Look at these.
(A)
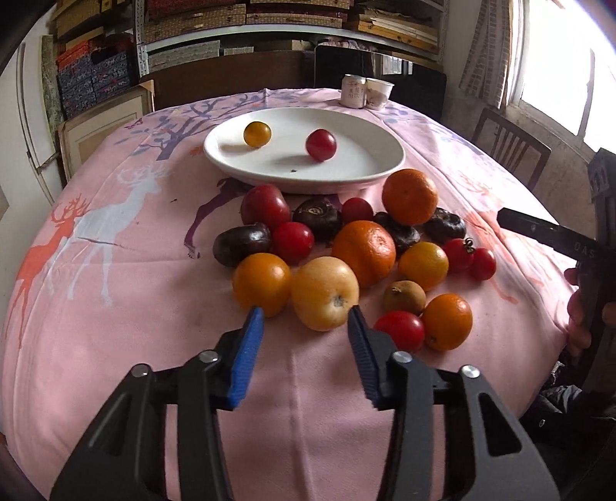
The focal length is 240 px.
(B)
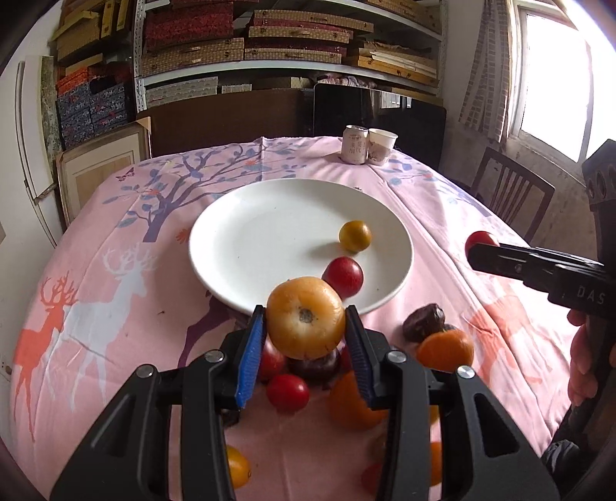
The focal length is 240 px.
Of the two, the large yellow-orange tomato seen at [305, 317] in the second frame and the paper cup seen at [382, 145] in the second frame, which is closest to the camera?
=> the large yellow-orange tomato
